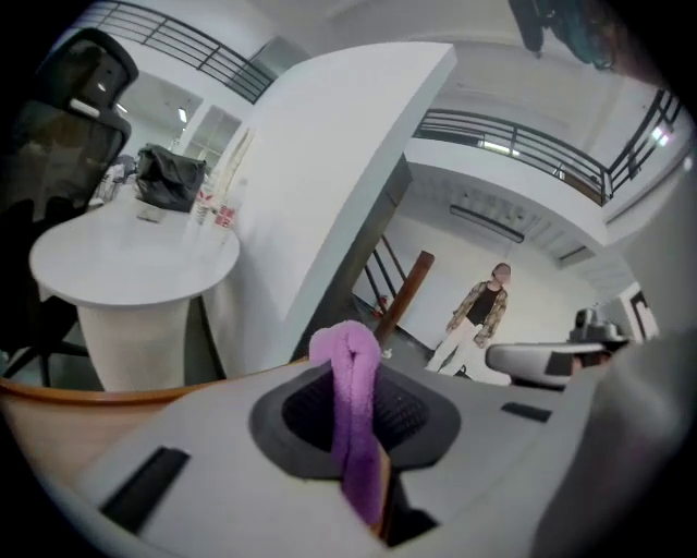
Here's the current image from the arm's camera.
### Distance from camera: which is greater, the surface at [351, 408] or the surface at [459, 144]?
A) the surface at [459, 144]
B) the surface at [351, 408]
A) the surface at [459, 144]

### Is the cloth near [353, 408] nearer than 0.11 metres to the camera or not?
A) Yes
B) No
A) Yes

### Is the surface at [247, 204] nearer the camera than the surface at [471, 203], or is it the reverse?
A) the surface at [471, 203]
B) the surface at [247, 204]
B) the surface at [247, 204]

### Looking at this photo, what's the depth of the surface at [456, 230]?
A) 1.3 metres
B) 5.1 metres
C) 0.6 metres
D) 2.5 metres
D) 2.5 metres

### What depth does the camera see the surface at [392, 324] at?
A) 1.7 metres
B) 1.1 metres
A) 1.7 metres

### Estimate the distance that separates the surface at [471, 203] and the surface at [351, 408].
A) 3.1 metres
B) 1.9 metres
A) 3.1 metres

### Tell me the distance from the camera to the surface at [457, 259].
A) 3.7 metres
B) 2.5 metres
B) 2.5 metres

